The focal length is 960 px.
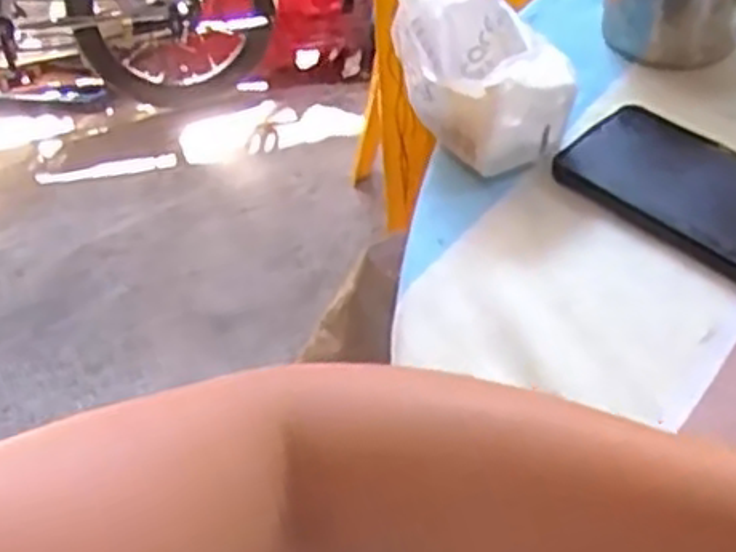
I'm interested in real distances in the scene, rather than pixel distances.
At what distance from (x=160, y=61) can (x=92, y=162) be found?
21.9cm

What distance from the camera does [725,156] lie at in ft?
1.690

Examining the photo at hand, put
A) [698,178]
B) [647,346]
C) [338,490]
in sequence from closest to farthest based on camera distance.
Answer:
1. [338,490]
2. [647,346]
3. [698,178]

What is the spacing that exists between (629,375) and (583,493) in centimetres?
12.9

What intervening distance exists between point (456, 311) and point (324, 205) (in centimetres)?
122.8

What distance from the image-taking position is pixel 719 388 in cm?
41.1

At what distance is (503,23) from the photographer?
0.543 metres

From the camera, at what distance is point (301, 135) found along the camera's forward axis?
1779 mm

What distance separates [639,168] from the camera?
50.6cm

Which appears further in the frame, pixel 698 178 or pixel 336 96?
pixel 336 96

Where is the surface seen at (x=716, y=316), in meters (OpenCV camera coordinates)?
(0.163, 0.019, 0.440)

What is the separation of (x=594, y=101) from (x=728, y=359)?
0.634 ft

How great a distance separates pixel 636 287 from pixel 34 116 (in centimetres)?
156.7

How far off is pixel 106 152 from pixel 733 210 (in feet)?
4.669

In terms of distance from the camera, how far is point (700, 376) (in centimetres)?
41.7

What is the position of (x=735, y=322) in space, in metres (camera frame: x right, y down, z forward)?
(0.170, 0.022, 0.436)

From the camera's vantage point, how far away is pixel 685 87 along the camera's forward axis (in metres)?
0.559

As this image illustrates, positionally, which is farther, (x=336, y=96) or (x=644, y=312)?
(x=336, y=96)

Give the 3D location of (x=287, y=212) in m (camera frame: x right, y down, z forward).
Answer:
(-0.137, -0.113, 1.675)

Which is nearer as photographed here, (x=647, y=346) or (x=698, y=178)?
(x=647, y=346)

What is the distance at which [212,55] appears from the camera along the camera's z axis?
5.787 feet

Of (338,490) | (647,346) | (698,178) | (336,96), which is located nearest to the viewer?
(338,490)

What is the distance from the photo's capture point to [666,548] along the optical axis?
301mm
